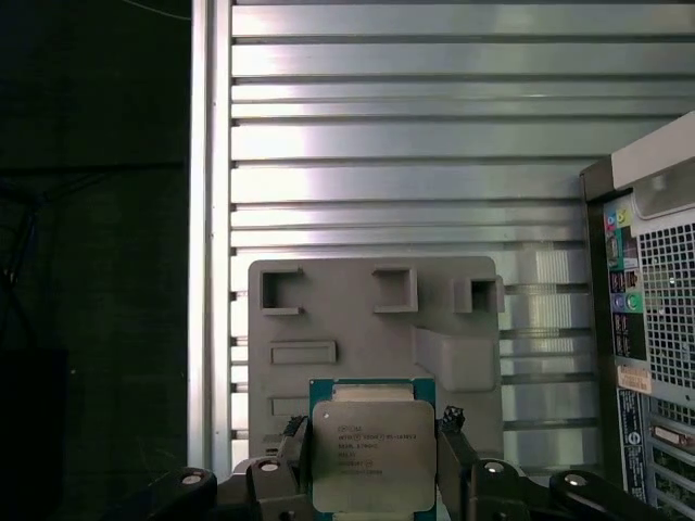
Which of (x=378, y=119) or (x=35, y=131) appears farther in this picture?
(x=35, y=131)

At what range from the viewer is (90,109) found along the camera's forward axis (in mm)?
1264

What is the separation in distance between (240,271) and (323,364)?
0.360ft

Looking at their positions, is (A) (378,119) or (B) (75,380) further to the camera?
(B) (75,380)

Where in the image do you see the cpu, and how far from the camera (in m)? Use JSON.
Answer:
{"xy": [371, 454], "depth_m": 0.148}

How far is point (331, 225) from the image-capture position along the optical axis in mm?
390

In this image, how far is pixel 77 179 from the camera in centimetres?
118.2

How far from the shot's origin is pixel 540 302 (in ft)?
1.270

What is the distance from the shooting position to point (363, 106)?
1.310ft

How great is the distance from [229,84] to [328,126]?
0.102m

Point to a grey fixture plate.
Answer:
(369,315)

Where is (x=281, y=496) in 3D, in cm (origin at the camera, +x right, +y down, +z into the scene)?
(-1.4, 5.1, 9.4)

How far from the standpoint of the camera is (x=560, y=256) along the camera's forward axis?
0.391 metres

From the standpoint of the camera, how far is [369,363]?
14.66 inches

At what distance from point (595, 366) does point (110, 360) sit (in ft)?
4.020

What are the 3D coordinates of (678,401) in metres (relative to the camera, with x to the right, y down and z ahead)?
(0.234, 0.095, 0.299)

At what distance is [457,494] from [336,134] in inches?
13.29

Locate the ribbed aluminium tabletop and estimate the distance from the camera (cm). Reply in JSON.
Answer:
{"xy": [380, 130], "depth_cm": 39.7}

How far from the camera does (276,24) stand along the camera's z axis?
40.5cm

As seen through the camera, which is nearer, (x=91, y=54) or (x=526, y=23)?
(x=526, y=23)
